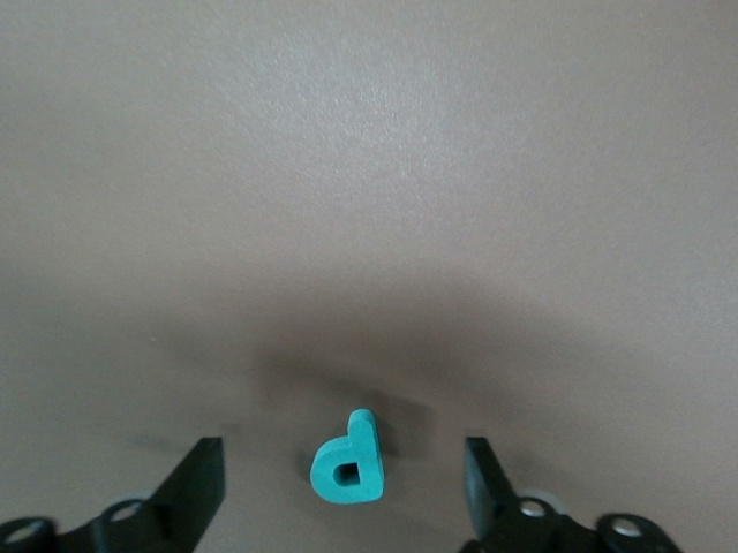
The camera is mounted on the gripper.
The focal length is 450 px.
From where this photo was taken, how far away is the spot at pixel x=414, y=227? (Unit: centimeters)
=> ~15.3cm.
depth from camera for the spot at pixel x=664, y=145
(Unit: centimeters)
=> ~14.7cm.
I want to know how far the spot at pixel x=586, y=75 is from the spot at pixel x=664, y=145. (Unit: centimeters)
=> ~3.5cm.
